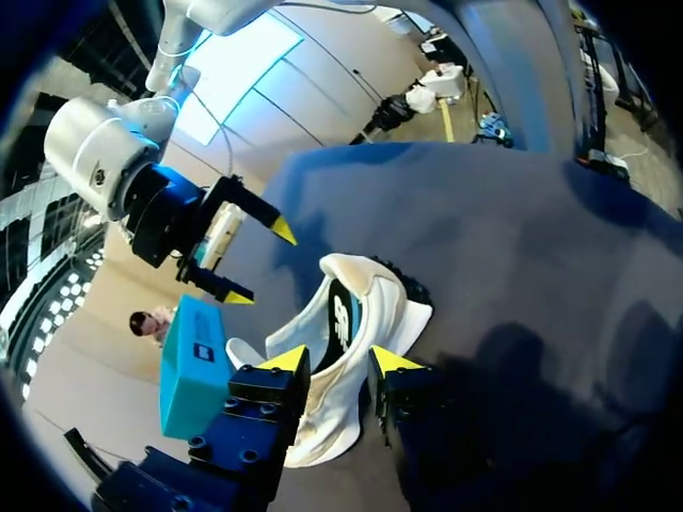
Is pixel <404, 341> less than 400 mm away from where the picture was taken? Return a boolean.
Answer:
True
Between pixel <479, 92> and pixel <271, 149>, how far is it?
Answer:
About 2082 mm
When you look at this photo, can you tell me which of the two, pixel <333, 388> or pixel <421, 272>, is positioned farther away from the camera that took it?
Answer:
Pixel <421, 272>
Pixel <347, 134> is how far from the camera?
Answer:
About 2087 mm
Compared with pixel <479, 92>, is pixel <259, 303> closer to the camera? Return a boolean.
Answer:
True
